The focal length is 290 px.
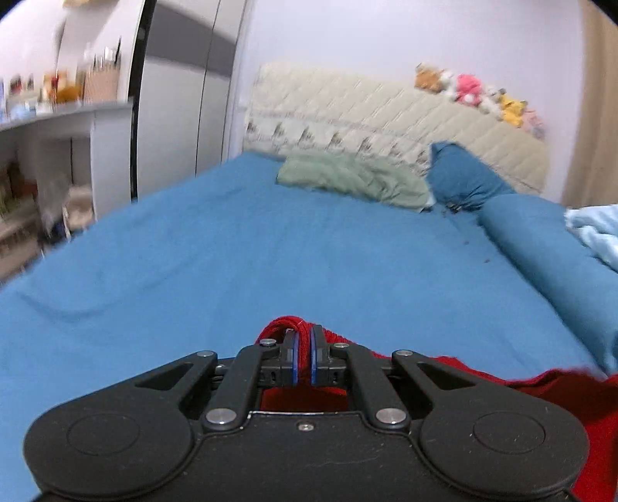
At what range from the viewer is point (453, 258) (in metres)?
0.78

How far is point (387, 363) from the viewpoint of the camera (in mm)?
97

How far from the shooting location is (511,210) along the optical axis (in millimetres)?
906

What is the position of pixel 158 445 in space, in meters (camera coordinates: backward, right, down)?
(-0.046, -0.032, 0.037)

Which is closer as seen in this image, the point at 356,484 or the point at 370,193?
the point at 356,484

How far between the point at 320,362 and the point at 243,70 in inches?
81.31

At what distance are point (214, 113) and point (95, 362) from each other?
1.67 metres

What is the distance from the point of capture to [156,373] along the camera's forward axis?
80mm

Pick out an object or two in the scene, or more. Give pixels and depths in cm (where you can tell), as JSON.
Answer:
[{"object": "blue duvet roll", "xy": [549, 247], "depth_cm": 64.5}, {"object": "folded green cloth", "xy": [352, 180], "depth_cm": 117.8}, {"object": "red knitted garment", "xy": [549, 390]}, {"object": "quilted headboard", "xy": [386, 116], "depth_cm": 144.0}, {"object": "wardrobe", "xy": [182, 97], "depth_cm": 110.5}, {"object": "blue pillow", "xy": [464, 178], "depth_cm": 130.5}]

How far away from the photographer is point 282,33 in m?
1.43

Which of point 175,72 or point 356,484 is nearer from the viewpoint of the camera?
point 356,484

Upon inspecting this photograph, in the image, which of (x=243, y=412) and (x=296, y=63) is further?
(x=296, y=63)

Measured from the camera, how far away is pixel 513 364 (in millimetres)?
406

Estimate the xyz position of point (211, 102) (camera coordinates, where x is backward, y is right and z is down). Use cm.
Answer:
(-143.1, -57.4, -99.6)

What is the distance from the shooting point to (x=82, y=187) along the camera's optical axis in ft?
2.43

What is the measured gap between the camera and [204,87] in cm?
128.1

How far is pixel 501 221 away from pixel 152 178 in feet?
4.80

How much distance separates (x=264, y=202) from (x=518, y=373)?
2.800ft
